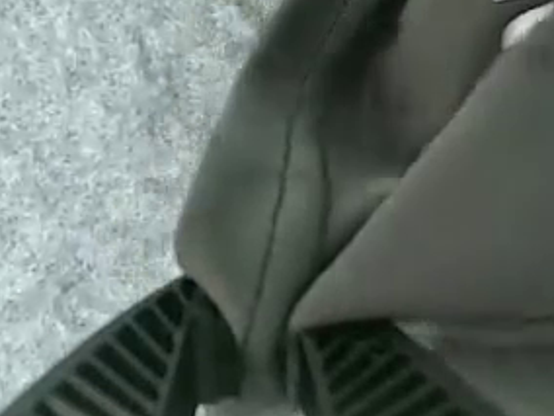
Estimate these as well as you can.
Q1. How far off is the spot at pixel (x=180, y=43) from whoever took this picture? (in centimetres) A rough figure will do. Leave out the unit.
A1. 21

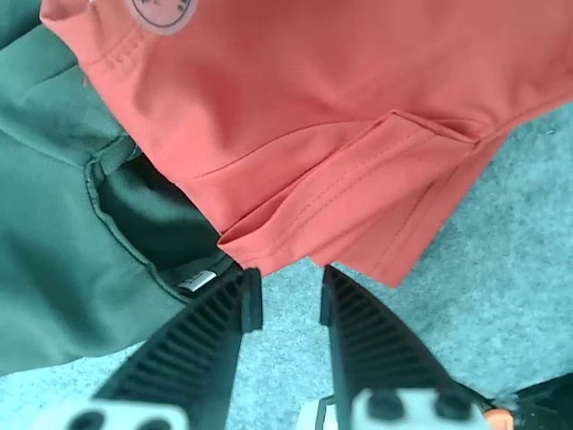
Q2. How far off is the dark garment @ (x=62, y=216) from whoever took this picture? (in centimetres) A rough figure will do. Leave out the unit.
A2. 15

